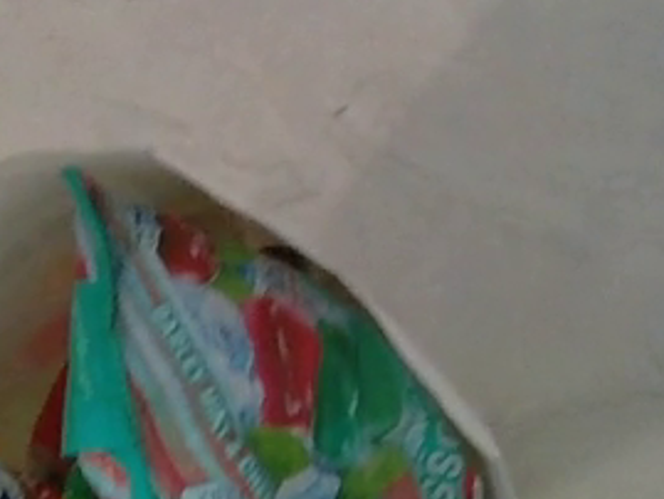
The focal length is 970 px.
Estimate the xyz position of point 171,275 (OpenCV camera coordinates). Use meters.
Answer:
(-0.044, 0.007, 0.260)

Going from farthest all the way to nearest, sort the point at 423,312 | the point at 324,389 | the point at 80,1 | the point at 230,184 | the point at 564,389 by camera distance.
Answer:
the point at 80,1
the point at 230,184
the point at 423,312
the point at 564,389
the point at 324,389

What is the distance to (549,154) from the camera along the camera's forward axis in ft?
1.668

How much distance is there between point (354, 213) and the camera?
53.0 centimetres

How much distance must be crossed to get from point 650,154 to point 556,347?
0.103 metres

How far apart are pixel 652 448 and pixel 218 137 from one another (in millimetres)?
285

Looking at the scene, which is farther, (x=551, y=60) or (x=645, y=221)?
(x=551, y=60)

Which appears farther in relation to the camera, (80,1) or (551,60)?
(80,1)

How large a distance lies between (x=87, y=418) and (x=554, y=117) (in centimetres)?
33.3

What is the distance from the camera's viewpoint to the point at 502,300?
0.489m

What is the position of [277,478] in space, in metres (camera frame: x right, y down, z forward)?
(-0.015, 0.060, 0.256)

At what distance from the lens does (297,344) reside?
0.871 feet

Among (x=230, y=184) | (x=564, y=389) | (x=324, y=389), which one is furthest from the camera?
(x=230, y=184)

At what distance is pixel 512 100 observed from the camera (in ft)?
1.723

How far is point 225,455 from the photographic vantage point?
25.1 centimetres

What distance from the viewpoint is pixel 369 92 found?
0.554m

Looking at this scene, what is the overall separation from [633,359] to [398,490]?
227 mm

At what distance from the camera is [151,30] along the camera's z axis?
0.622 metres

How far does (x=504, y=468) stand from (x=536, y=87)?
0.637ft

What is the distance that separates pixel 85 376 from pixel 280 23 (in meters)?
0.378

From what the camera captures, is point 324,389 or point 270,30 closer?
point 324,389

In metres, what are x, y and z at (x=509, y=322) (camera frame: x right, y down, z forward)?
(0.082, 0.035, 0.485)

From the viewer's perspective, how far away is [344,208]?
20.98 inches
